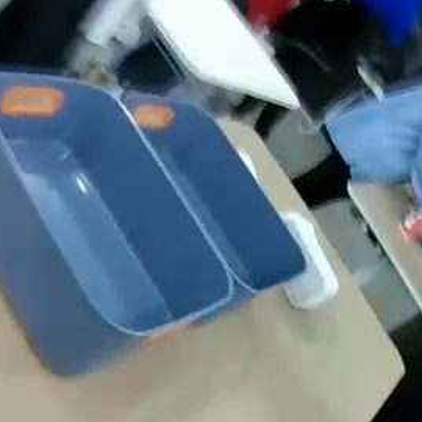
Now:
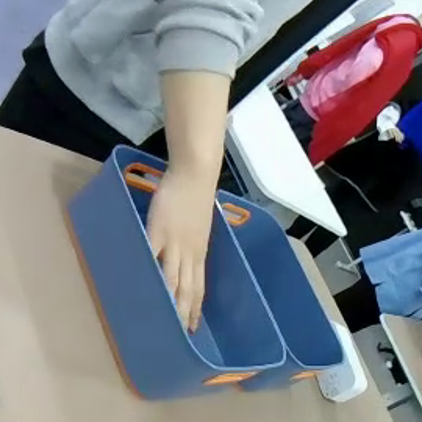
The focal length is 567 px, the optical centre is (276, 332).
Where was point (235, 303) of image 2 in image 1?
[166, 230]
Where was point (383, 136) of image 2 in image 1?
out of view
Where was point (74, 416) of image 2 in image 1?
out of view
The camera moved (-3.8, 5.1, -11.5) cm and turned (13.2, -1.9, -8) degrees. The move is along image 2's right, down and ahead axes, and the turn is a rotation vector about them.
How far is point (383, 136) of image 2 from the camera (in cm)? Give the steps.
In image 1: out of view, so can't triangulate
Depth by eye ~ 318.1 cm
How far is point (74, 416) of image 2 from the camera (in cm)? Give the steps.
In image 1: out of view, so can't triangulate
Depth by eye ~ 47.6 cm
